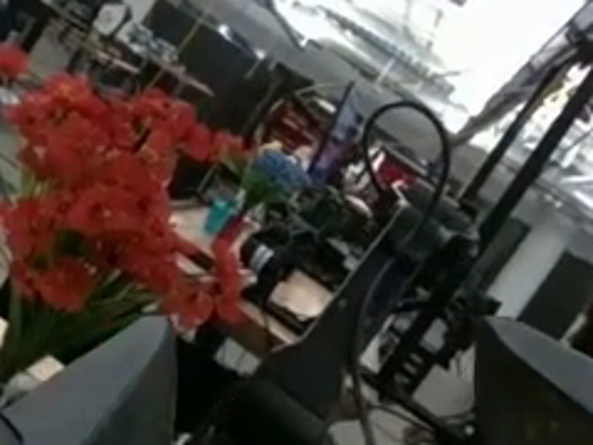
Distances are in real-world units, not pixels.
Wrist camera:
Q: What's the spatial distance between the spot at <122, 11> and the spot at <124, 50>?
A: 0.25 metres
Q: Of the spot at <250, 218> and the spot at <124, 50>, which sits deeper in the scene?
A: the spot at <124, 50>
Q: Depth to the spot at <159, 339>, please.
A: 0.09 metres
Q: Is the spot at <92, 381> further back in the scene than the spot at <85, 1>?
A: no
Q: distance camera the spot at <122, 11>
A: 5.10 metres
